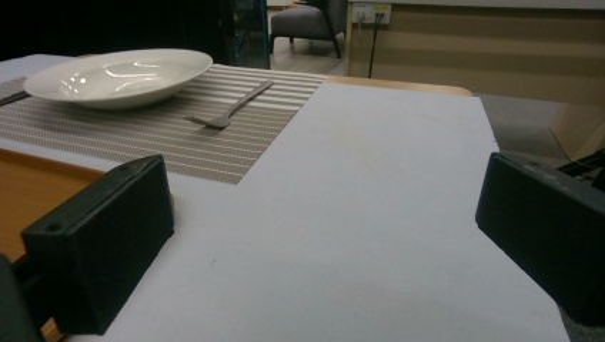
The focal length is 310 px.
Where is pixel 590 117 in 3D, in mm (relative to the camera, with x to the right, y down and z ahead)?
(1407, -260, 1506)

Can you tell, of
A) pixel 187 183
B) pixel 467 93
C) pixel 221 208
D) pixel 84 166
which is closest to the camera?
pixel 221 208

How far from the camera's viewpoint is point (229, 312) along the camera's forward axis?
15.6 centimetres

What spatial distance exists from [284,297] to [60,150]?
0.27 metres

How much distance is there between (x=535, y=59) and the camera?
1291 millimetres

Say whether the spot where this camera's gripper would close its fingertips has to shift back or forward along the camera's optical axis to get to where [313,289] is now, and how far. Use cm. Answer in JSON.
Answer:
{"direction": "forward", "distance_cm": 5.3}

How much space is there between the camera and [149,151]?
0.950 ft

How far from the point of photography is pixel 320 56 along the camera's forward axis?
340.0 cm

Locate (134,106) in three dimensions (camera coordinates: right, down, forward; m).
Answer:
(-0.190, -0.074, 0.351)

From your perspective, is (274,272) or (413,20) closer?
(274,272)

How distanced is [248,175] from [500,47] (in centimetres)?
147.4

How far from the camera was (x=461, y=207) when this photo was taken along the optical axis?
218 mm

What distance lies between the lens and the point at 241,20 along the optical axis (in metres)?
1.96

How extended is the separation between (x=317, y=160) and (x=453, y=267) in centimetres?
13.8

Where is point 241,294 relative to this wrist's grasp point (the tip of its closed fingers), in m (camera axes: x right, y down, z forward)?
(-0.041, 0.059, 0.052)

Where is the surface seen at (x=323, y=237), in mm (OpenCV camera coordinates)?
(13, 42, 197)

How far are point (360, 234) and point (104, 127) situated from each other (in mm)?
298

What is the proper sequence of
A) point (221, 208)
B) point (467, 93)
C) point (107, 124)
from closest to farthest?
1. point (221, 208)
2. point (107, 124)
3. point (467, 93)

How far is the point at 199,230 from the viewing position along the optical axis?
0.673 ft

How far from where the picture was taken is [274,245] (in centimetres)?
19.2

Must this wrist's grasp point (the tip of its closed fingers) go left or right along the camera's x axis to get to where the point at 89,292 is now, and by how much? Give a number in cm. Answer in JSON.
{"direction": "left", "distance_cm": 4.8}

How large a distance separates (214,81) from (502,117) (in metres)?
2.21

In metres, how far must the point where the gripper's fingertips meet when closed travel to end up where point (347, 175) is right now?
0.14

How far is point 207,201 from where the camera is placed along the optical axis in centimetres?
22.9

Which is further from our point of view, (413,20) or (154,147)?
(413,20)

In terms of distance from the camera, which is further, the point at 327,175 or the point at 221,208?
the point at 327,175

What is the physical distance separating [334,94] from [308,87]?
4.3cm
